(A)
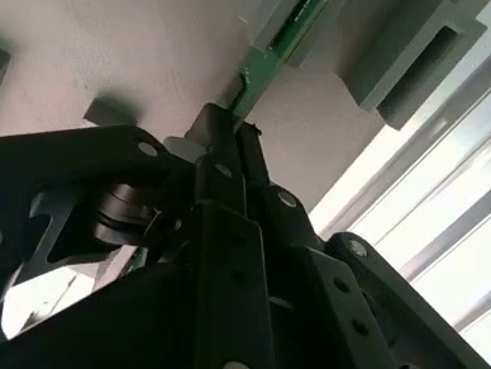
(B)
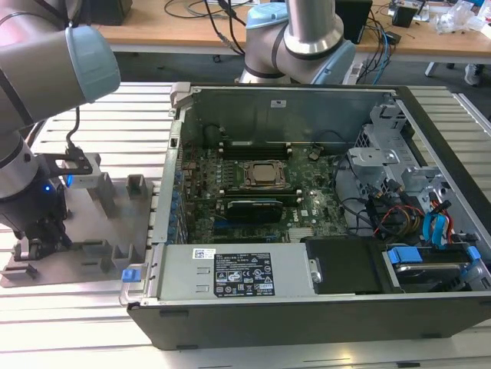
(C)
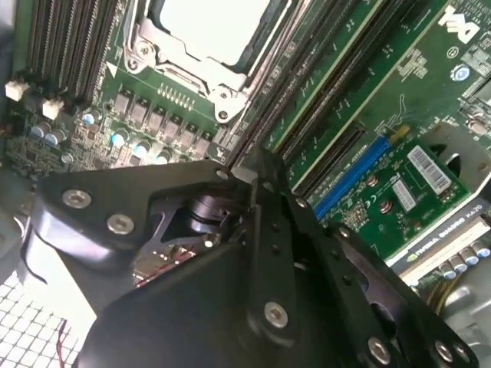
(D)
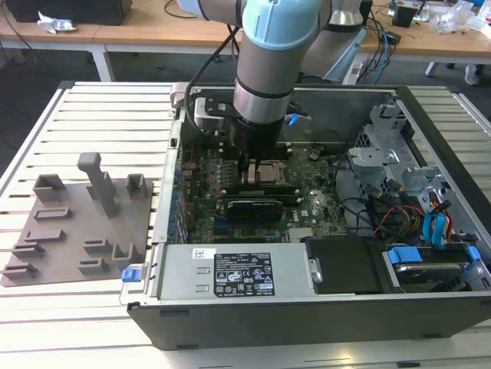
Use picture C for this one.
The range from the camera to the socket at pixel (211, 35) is fifteen centimetres.
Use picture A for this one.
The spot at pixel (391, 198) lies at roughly twenty centimetres from the camera.
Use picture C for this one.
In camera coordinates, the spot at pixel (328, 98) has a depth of sixteen centimetres.
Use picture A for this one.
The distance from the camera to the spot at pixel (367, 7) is fifteen centimetres.
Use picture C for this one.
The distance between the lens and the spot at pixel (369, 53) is fifteen centimetres.
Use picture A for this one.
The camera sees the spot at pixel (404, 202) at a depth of twenty centimetres.
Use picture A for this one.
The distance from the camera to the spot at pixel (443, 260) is twenty-two centimetres.
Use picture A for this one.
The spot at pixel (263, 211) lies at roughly thirteen centimetres from the camera.
